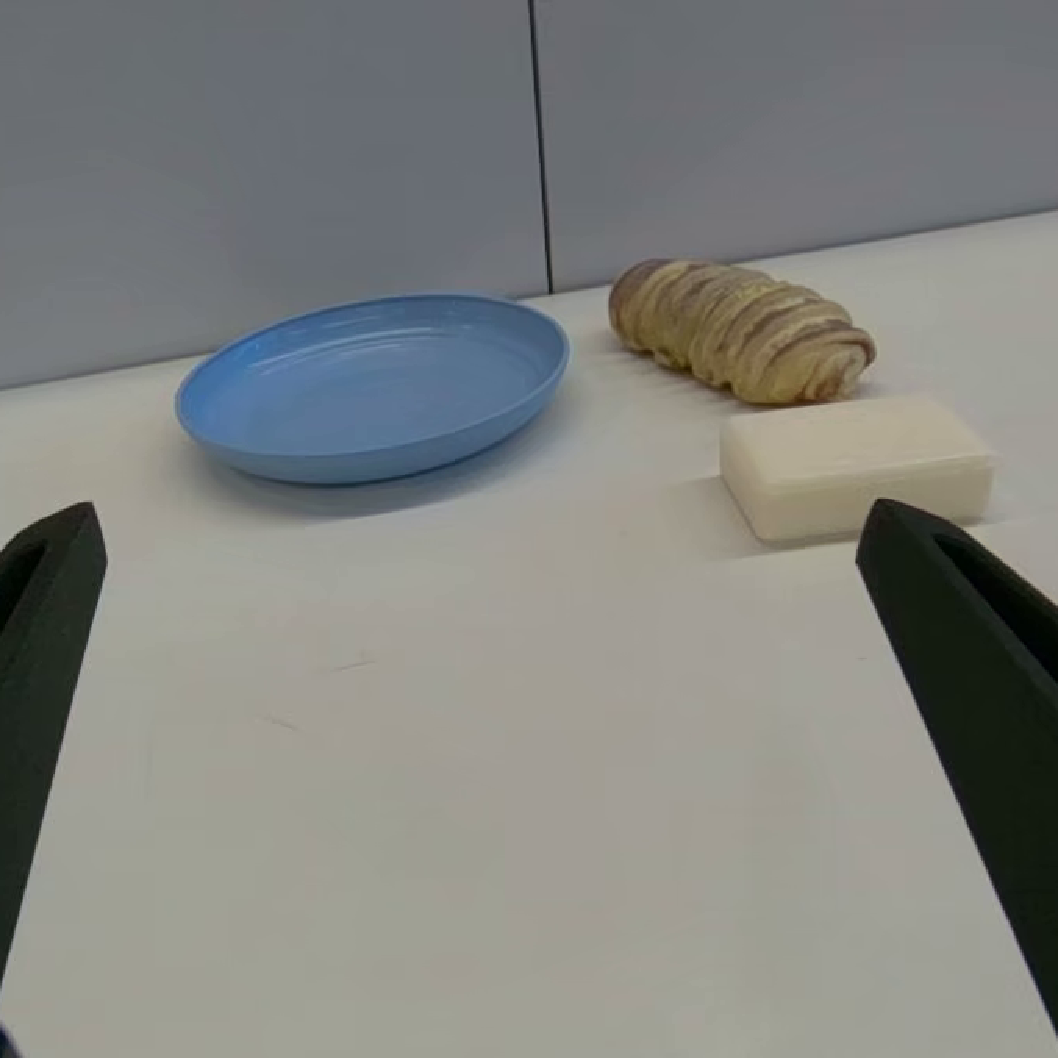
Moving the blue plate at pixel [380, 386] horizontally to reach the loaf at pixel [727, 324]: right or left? Right.
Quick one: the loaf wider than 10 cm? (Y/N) N.
